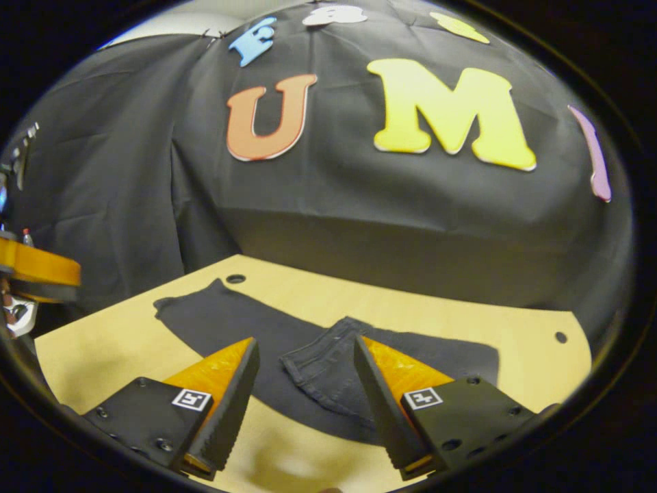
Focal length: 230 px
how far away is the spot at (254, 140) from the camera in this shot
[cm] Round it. Depth: 53cm.
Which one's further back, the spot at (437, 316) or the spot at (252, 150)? The spot at (252, 150) is more distant.
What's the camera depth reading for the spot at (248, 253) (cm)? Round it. The depth is 69cm.
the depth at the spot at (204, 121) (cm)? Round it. I'd say 54cm.
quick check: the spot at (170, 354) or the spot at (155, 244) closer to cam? The spot at (170, 354), it seems.
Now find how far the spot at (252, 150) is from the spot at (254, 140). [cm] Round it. Estimated: 3cm.
